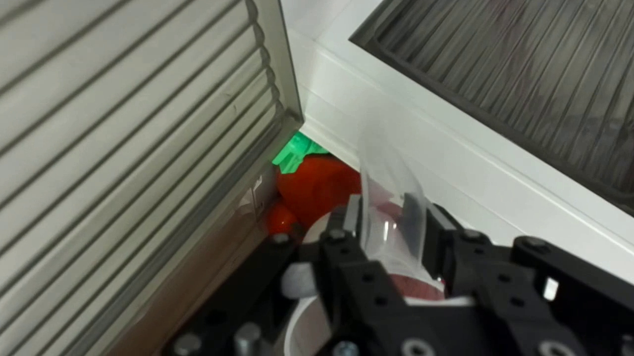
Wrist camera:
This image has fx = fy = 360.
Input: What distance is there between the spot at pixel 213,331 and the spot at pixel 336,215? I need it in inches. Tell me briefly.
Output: Somewhere around 3.1 inches.
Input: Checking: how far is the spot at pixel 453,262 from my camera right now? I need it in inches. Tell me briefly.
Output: Roughly 5.0 inches from the viewpoint.
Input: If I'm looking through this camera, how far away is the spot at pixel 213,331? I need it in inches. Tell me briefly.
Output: That's 3.3 inches.
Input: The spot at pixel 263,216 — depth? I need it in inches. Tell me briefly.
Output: Estimated at 17.1 inches.
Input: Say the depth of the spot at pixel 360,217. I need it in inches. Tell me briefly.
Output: It's 6.0 inches away.
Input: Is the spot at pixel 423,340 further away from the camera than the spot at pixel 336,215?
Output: no
